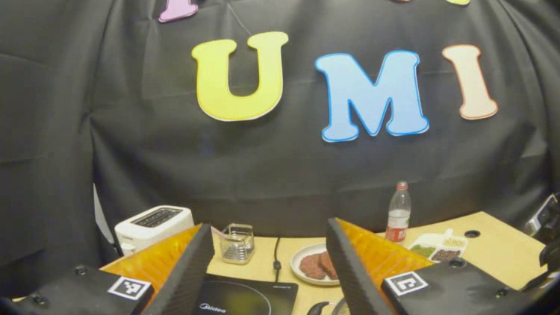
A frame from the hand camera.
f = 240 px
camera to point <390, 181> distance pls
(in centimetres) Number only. 73.0
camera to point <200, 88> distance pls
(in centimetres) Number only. 76.8
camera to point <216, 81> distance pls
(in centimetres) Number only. 76.2
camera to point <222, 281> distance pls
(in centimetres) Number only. 45.8
